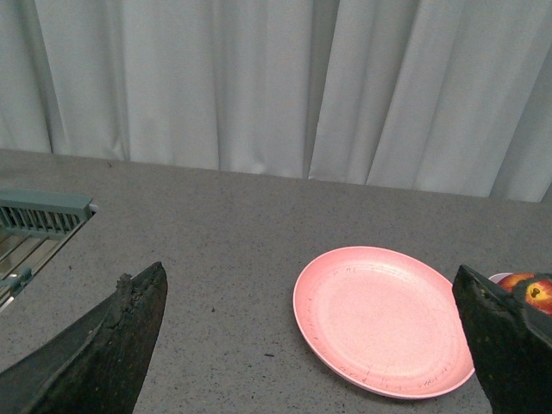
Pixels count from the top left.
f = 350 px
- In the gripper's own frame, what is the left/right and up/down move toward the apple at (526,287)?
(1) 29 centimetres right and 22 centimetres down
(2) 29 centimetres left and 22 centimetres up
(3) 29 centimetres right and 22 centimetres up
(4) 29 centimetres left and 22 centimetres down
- 1
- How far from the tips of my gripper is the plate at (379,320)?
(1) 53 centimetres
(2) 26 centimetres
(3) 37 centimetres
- 3
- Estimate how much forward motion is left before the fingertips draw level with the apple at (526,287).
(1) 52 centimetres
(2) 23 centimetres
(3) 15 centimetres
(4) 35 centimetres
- 2
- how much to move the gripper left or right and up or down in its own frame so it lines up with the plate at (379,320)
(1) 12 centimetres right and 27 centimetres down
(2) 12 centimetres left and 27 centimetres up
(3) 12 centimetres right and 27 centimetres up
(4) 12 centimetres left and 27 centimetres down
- 1
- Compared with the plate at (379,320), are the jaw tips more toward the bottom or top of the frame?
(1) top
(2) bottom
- 1
